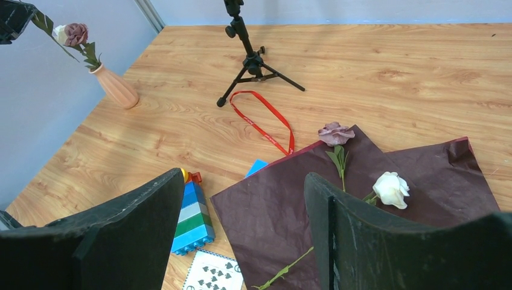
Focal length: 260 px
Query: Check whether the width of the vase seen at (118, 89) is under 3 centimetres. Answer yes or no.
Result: no
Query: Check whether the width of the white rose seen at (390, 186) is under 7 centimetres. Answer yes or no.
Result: yes
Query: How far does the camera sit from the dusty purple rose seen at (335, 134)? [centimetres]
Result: Depth: 40.8 centimetres.
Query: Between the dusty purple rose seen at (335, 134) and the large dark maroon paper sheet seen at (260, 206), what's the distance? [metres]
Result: That's roughly 0.163 metres.
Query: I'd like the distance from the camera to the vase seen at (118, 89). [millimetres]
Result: That's 643 millimetres.
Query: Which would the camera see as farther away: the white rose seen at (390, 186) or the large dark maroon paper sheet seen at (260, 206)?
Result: Probably the large dark maroon paper sheet.
